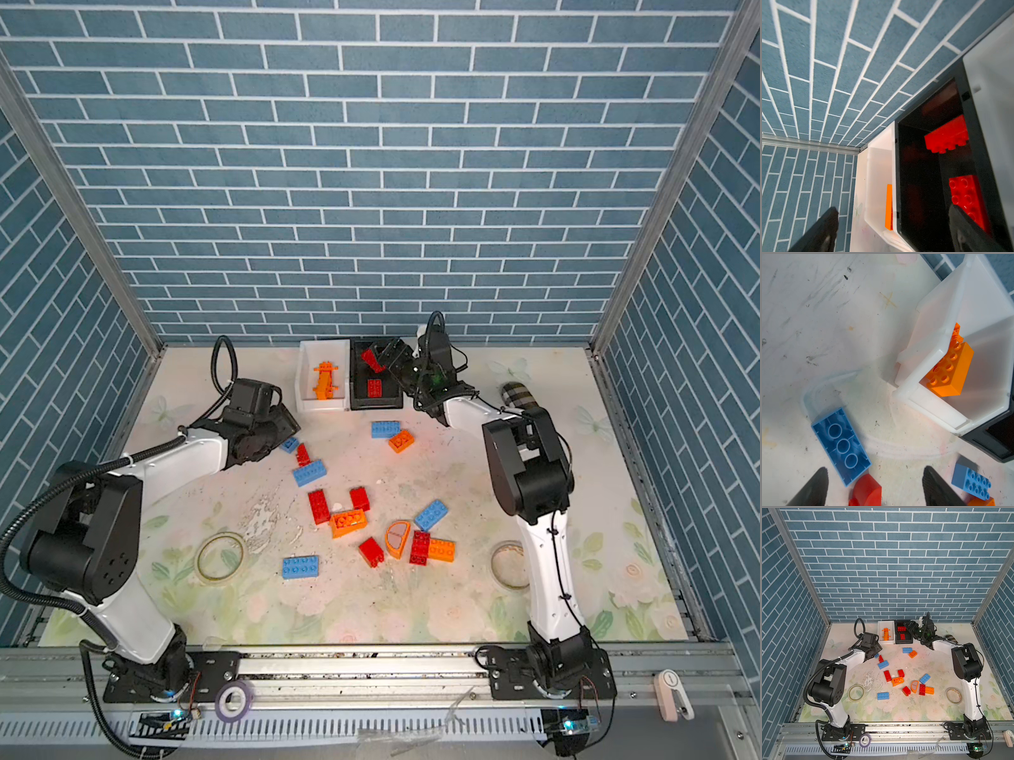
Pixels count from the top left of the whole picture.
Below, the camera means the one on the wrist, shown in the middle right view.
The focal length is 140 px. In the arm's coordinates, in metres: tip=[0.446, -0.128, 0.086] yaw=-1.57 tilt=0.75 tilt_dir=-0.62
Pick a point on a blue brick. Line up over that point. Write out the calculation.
Blue brick: at (842, 446)
Spot straight below the gripper: (851, 449)
Gap right in the picture ≈ -0.008 m
Gap up in the picture ≈ 0.004 m
Picture right, in the arm's axes = (cos(yaw), sin(yaw)) = (cos(-1.57), sin(-1.57)) = (0.001, -1.000)
Picture up, in the arm's axes = (-sin(yaw), cos(yaw)) = (1.000, 0.001)
Move = gap right * picture right + gap up * picture up = -0.008 * (0.001, -1.000) + 0.004 * (1.000, 0.001) = (0.004, 0.008) m
Goal = tip + move = (0.446, -0.128) + (0.004, 0.008) = (0.450, -0.120) m
Length of the move = sqrt(0.004^2 + 0.008^2) = 0.009 m
Lined up to begin with (within 0.02 m)? 0.009 < 0.02, so yes
